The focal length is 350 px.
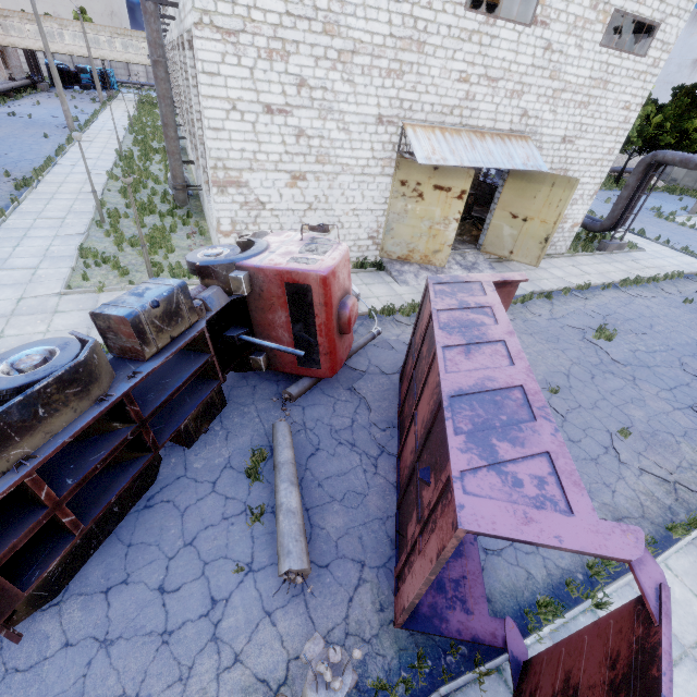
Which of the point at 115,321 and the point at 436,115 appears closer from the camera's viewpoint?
the point at 115,321

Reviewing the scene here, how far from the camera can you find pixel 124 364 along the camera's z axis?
5820 millimetres

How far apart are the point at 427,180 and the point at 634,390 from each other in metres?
9.80

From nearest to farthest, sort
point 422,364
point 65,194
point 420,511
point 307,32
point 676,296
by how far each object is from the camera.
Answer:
point 420,511 < point 422,364 < point 307,32 < point 676,296 < point 65,194

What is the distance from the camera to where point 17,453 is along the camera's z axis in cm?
419

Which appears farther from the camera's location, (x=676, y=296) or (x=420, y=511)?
(x=676, y=296)

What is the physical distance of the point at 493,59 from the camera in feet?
39.3

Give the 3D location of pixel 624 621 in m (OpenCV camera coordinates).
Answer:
(2.62, 2.59, 3.31)

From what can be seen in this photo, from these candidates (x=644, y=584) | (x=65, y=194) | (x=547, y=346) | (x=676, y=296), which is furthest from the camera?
(x=65, y=194)

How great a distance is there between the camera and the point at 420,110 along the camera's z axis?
476 inches

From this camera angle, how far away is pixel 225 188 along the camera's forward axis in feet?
36.8

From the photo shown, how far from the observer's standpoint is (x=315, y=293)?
723cm

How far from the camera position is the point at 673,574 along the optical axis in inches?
247

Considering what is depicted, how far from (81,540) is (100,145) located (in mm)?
32542

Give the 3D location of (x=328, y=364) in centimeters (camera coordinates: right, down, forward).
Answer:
(-48, 37, 827)

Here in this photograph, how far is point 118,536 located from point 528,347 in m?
11.8

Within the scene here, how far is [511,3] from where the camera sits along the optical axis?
19.4 metres

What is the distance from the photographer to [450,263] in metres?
15.9

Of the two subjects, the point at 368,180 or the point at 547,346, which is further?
the point at 368,180

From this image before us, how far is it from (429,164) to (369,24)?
14.6 feet

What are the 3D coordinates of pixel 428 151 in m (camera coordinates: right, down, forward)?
(2.72, -6.68, 11.84)

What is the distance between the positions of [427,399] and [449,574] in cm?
290

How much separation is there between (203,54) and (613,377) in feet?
48.9
